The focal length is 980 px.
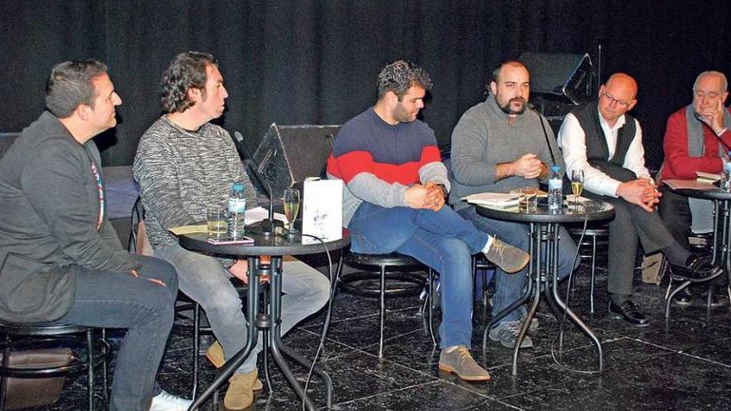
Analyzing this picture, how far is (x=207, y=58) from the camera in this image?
359 cm

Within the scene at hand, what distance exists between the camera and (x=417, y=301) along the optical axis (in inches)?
204

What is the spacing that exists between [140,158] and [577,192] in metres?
1.78

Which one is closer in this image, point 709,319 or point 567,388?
point 567,388

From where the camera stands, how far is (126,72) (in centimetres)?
554

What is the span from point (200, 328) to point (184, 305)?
0.19m

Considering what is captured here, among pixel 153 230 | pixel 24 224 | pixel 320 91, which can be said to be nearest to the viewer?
pixel 24 224

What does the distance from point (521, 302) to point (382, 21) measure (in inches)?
123

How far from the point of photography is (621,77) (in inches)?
191

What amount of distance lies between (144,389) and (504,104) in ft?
6.97

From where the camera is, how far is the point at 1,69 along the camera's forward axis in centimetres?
515

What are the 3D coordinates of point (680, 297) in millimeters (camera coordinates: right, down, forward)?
(1698, 496, 5300)

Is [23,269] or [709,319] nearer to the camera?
[23,269]

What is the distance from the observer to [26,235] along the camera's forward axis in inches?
116

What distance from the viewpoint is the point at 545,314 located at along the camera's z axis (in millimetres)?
4924

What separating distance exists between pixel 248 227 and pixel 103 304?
583 mm

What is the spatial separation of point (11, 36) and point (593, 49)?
4793 mm

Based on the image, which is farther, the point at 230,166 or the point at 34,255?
the point at 230,166

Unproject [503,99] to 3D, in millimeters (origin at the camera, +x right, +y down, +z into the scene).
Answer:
(621, -476, 4401)

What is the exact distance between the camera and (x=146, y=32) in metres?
5.59

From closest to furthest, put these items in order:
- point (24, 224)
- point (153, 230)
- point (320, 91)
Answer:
point (24, 224) → point (153, 230) → point (320, 91)

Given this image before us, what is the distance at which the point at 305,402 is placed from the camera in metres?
3.26

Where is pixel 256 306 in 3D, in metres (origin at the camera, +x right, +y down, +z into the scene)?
(-0.37, 0.34, 3.35)
